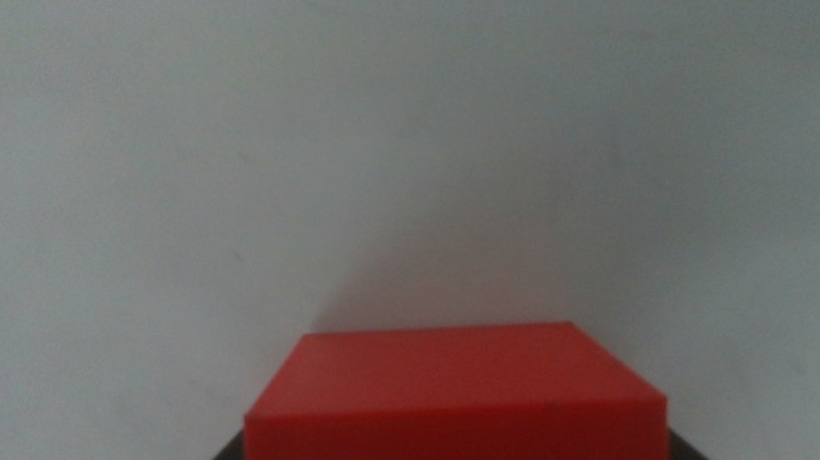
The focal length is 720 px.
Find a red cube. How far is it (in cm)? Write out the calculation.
Location: (454, 444)
Edges: (246, 447), (666, 447)
Size in pixels = 666 − 246 = 420 px
True size ≈ 5.3 cm
Distance from the camera = focal length × true size ÷ size in pixels = 720 × 5.3 ÷ 420 = 9.1 cm
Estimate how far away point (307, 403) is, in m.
0.094
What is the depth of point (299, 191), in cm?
13.4
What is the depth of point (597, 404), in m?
0.092
